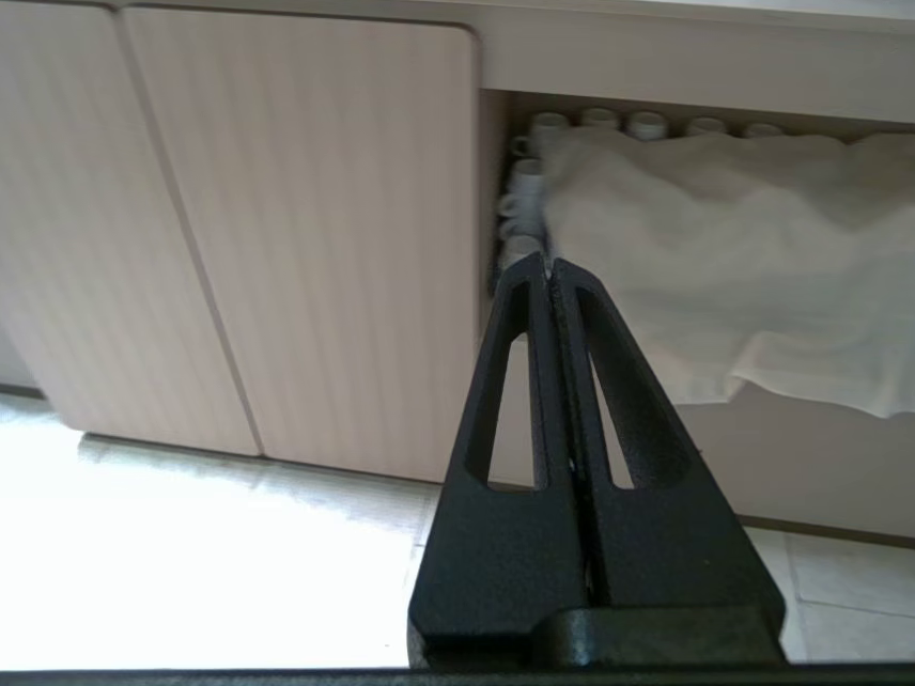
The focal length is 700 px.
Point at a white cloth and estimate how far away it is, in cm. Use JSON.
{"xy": [822, 267], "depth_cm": 94.5}
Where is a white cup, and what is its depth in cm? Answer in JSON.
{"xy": [546, 123], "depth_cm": 107.3}
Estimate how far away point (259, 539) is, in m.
1.211
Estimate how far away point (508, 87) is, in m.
0.766
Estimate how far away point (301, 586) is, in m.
1.153
